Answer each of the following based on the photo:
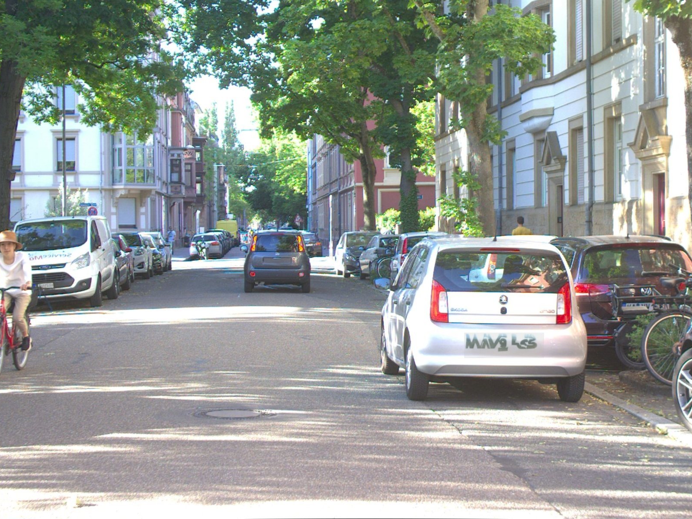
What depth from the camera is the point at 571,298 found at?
522 inches

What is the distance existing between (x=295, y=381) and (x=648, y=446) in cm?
491

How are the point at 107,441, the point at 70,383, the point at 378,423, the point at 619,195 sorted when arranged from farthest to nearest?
1. the point at 619,195
2. the point at 70,383
3. the point at 378,423
4. the point at 107,441

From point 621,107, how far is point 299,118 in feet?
86.4

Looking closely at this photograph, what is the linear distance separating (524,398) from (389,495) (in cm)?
527

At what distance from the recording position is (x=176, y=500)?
848 cm

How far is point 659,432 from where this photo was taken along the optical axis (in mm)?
11826

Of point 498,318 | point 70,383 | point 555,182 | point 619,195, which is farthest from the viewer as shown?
point 555,182

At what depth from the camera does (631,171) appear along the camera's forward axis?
30.4 metres

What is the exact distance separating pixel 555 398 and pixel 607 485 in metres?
4.59

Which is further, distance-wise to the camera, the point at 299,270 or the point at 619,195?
the point at 299,270

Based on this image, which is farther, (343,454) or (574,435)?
(574,435)

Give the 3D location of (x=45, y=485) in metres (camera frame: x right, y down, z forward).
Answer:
(-1.82, 1.36, 9.01)

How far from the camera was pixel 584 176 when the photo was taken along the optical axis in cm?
3393

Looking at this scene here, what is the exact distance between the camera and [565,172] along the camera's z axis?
117 feet

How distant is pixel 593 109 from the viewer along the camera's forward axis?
1292 inches

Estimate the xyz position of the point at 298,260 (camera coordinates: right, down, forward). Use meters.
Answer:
(-1.13, 0.03, 35.20)

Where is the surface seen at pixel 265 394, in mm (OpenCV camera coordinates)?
(-745, 1244, 13728)

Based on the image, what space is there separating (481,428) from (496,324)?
1.57m

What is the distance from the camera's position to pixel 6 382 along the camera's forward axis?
51.3ft

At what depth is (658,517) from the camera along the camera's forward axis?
8.18 metres

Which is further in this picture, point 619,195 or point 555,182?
point 555,182

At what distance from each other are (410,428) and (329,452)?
4.65ft
